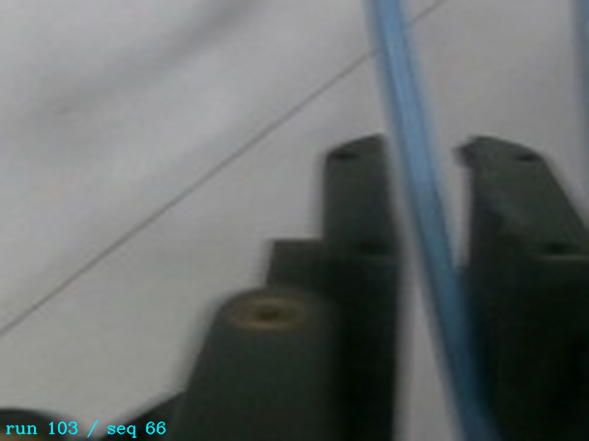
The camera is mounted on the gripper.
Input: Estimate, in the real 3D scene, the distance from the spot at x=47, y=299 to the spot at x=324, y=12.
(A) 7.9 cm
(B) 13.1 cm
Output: (A)
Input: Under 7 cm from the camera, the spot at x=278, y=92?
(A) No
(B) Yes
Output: (A)
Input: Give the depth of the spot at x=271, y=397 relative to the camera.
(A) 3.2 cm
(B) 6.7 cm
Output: (B)
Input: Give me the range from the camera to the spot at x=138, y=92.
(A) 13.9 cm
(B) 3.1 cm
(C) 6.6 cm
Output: (A)
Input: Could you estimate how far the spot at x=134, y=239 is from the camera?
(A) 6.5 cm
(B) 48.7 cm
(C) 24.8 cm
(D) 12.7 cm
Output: (D)
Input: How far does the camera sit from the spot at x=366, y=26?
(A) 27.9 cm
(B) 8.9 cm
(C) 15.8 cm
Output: (C)
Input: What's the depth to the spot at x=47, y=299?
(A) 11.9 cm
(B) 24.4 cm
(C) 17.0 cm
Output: (A)
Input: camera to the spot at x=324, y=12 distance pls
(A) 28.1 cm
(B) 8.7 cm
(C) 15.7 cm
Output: (C)
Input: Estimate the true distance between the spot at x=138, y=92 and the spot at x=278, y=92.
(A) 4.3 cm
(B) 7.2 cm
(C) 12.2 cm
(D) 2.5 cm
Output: (D)
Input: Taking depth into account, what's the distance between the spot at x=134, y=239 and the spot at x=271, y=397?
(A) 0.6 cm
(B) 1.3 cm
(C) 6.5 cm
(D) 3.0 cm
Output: (C)
